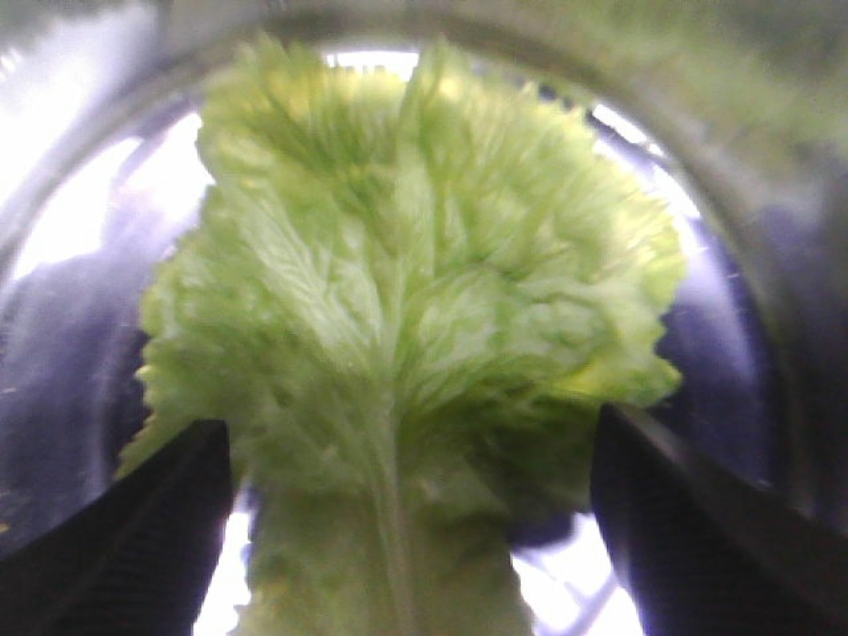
Prompt: To point the jaws dead-on at the crinkly light-green lettuce leaf, how much should they move horizontally and vertically in the gripper frame? Reply in plain English.
Response: Lining up the fingers on the crinkly light-green lettuce leaf means moving them 0.3 cm to the right and 3.3 cm up.

Prompt: What is the remaining forward travel for the fingers to reach the crinkly light-green lettuce leaf? Reply in plain English.
Response: Moving straight along its axis, the tool tip reaches the level of the crinkly light-green lettuce leaf after 1.0 cm.

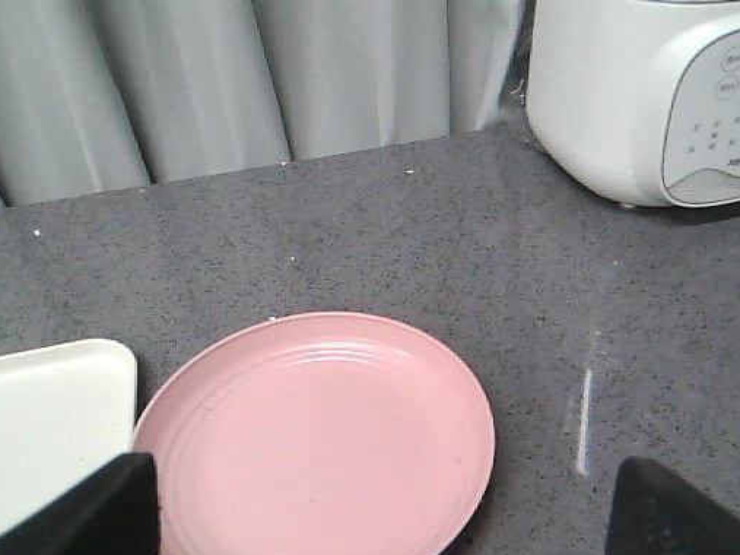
Prompt: To point the jaws dead-on at the white rice cooker seen at x=685, y=94, how much should they move horizontally and vertically in the gripper frame? Reply in plain English.
Response: Lining up the fingers on the white rice cooker seen at x=685, y=94 means moving them 19.7 cm to the right and 4.2 cm up.

Prompt: What is the remaining forward travel for the fingers to reach the white rice cooker seen at x=685, y=94? Reply in plain English.
Response: Moving straight along its axis, the tool tip reaches the level of the white rice cooker seen at x=685, y=94 after 39.6 cm.

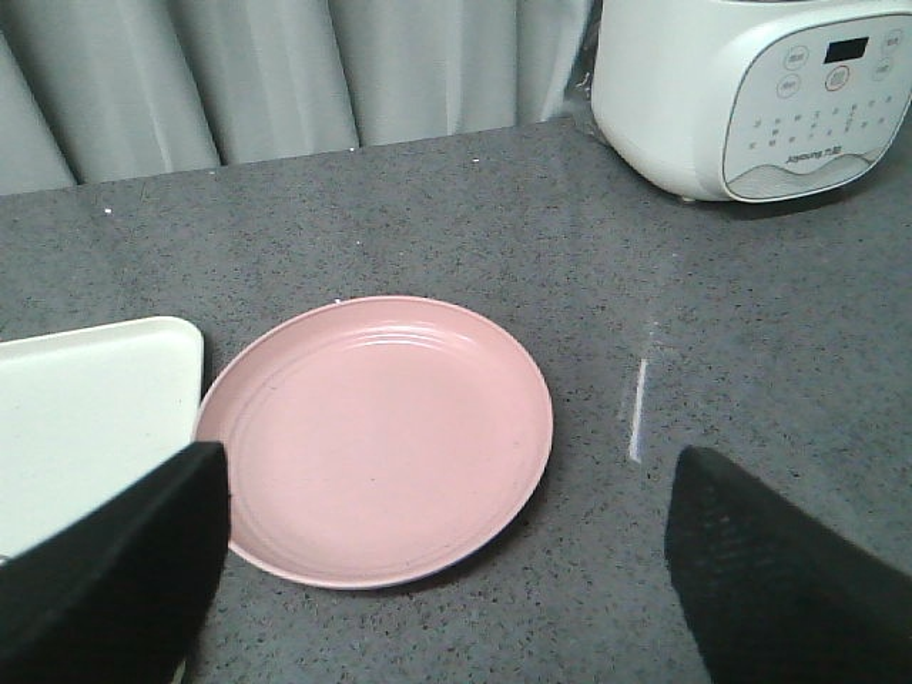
Prompt: What is the remaining forward travel for the fingers to reach the pink plate seen at x=378, y=413? Reply in plain English.
Response: Moving straight along its axis, the tool tip reaches the level of the pink plate seen at x=378, y=413 after 27.3 cm.

